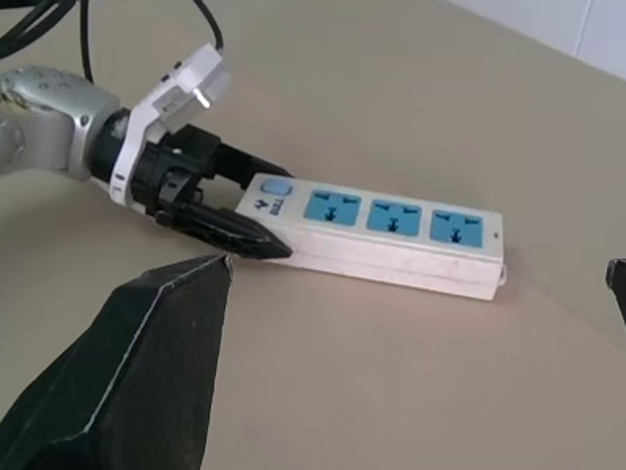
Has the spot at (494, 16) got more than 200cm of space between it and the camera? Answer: no
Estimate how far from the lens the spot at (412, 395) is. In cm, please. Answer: Maybe 34.2cm.
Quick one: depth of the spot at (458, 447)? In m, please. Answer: I'd say 0.318m.
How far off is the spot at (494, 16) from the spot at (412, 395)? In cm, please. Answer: Roughly 66.7cm in a straight line.
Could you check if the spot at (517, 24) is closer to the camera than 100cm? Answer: yes
